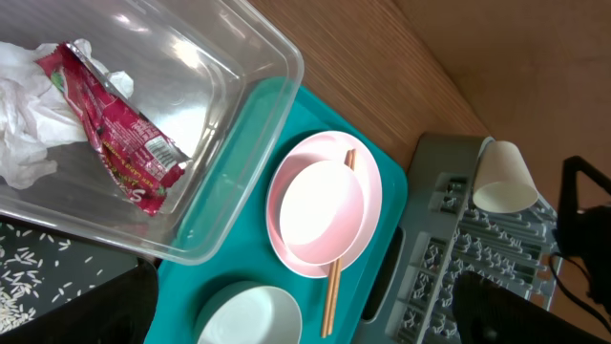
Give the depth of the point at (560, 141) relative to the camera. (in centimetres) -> about 58.0 cm
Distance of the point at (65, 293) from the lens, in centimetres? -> about 25.9 cm
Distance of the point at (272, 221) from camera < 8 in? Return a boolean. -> false
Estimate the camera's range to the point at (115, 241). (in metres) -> about 0.195 m
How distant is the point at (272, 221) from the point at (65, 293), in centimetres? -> about 19.7 cm
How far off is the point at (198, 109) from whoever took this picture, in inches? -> about 12.0 in
